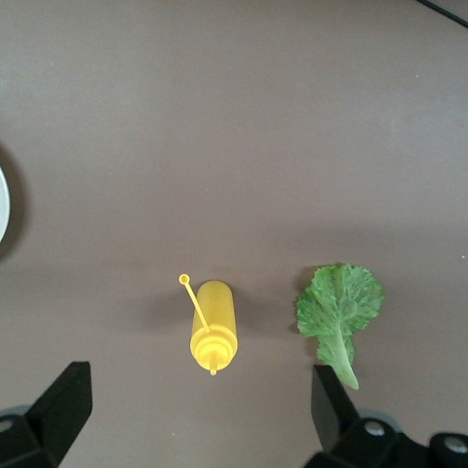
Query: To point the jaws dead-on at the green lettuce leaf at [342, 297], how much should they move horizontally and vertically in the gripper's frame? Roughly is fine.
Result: It's 16 centimeters right and 6 centimeters down in the gripper's frame.
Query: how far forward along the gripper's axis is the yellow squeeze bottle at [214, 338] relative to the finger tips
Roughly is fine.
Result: 19 centimeters forward.
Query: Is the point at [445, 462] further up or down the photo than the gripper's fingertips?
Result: The point at [445, 462] is further down in the photo.
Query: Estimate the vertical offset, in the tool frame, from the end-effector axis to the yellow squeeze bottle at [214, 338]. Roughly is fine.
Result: It's 6 centimeters down.
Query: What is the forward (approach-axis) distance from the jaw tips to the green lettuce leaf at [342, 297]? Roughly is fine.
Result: Approx. 33 centimeters.
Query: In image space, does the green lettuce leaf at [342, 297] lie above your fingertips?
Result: Yes.
